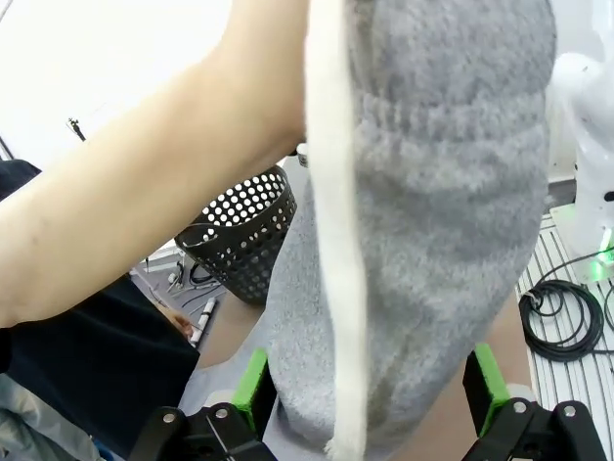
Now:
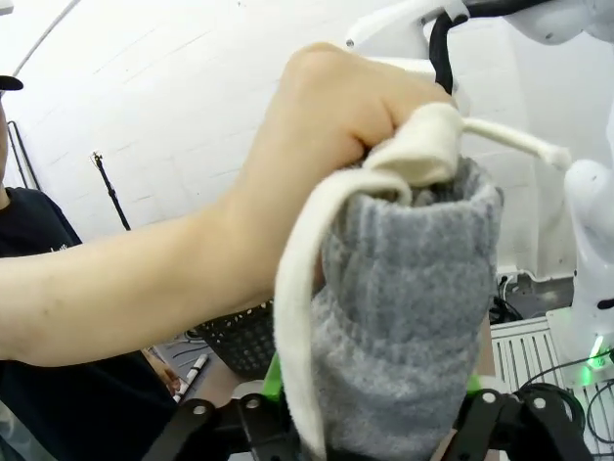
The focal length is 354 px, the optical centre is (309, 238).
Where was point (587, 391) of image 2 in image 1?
[600, 286]
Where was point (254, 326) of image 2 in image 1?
[260, 250]
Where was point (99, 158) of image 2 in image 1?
[75, 123]
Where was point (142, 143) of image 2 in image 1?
[116, 99]
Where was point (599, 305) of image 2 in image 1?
[606, 197]
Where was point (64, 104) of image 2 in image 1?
[31, 80]
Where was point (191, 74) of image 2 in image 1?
[155, 21]
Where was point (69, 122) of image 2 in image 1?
[40, 96]
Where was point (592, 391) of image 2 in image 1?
[606, 286]
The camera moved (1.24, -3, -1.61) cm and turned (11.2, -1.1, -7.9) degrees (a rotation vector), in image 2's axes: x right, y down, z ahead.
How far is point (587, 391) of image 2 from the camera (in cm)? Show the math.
In image 1: (600, 286)
Lens distortion: too large to triangulate
Estimated depth ≈ 50.0 cm
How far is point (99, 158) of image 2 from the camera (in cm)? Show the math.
In image 1: (75, 123)
Lens distortion: too large to triangulate
Estimated depth ≈ 165.2 cm
